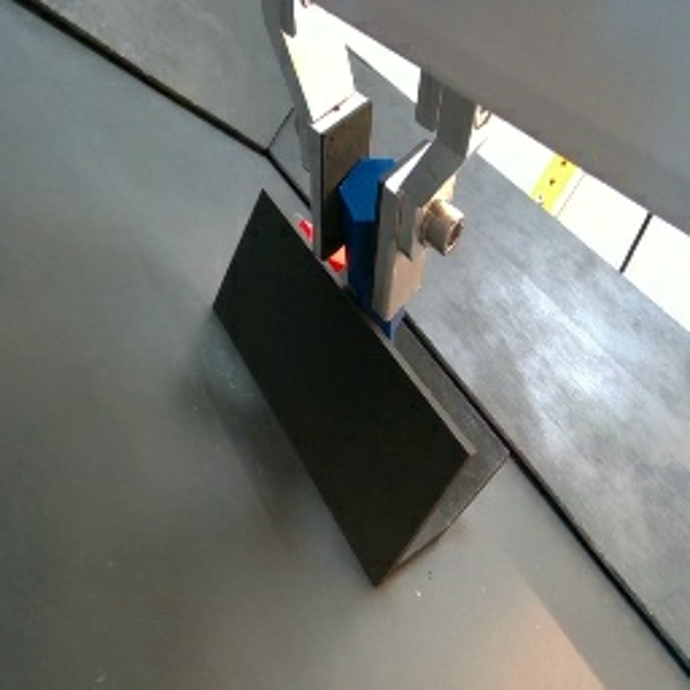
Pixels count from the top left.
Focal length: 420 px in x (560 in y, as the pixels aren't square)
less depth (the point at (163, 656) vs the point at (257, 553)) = the point at (163, 656)
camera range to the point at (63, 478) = 100 mm
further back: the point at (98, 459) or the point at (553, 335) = the point at (553, 335)
